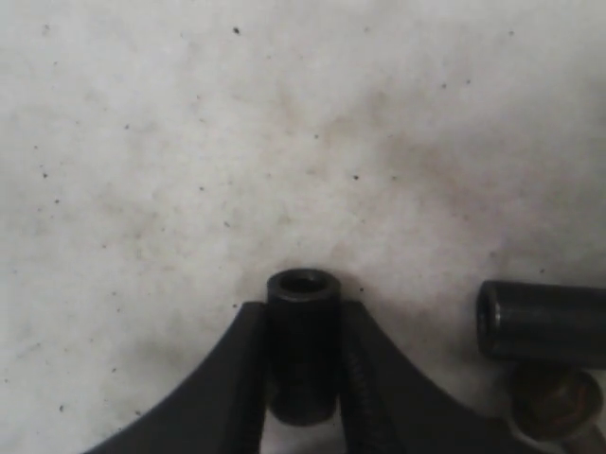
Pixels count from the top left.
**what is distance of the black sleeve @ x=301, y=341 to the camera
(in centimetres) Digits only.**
10.3

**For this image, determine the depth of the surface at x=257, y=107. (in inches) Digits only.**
4.4

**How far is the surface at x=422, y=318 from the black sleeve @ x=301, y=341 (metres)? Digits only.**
0.034

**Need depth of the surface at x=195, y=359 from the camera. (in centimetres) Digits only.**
12.9

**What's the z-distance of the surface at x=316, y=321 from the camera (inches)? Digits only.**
4.0

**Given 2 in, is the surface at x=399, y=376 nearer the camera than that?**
No.

